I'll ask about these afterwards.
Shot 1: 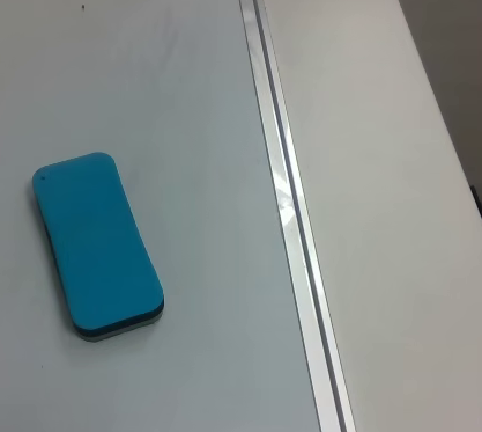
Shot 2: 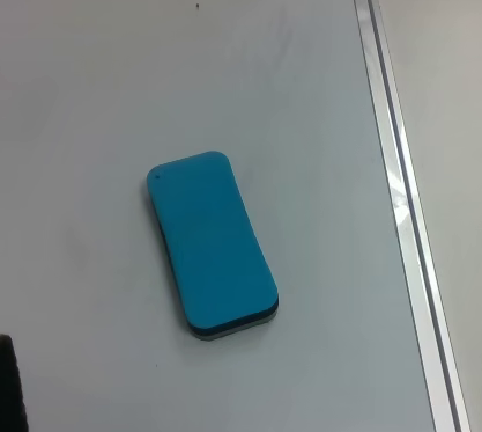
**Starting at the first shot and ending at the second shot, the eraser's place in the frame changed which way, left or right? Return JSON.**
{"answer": "right"}

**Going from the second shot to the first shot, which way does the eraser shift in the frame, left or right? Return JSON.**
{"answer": "left"}

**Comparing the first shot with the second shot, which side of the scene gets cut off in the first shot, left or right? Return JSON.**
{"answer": "left"}

